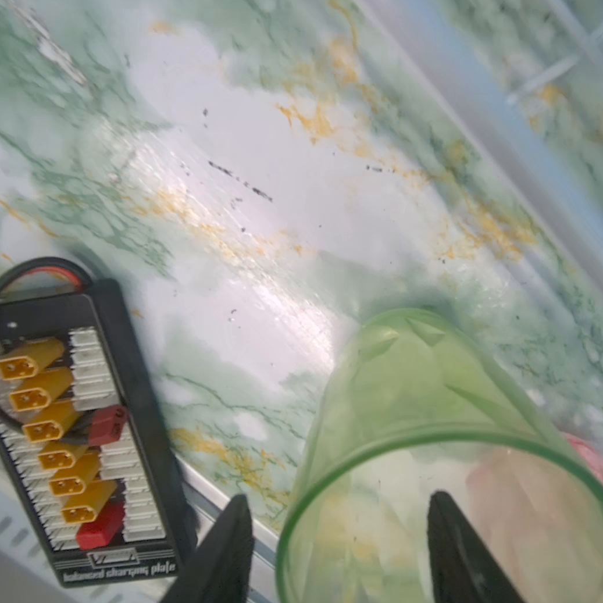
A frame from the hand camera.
The forward distance from the fingertips along the gripper's pointing direction to the connector board at (x=91, y=465) is 62 mm.
To be in line with the connector board at (x=91, y=465), the fingertips should slide 110 mm to the left.
